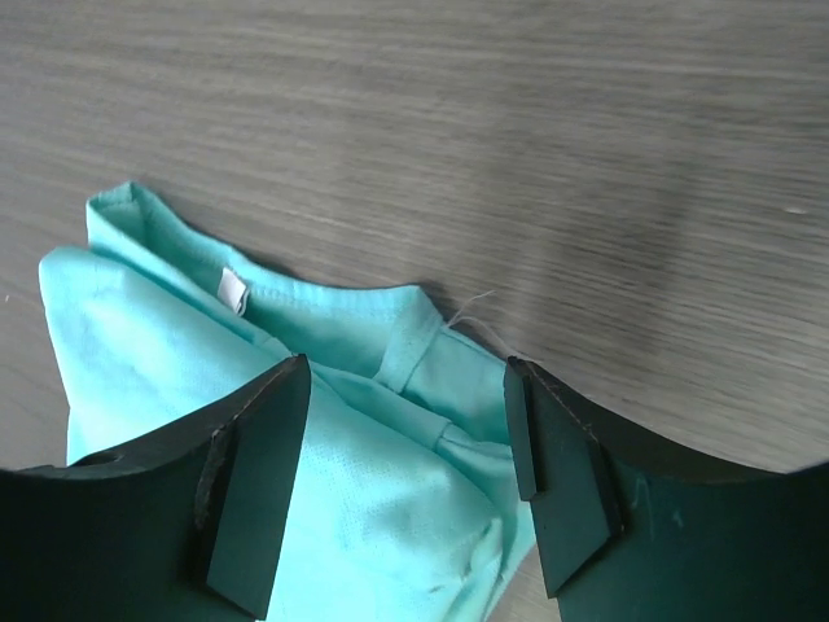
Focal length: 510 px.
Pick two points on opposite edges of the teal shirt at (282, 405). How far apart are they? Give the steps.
Real span ≈ 23.2 cm
Opposite edges: (86, 249), (506, 582)
Span in the image = √((506 − 86)² + (582 − 249)²) = 536 px
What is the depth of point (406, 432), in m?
0.188
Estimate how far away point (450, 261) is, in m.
0.188
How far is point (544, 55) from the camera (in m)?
0.159
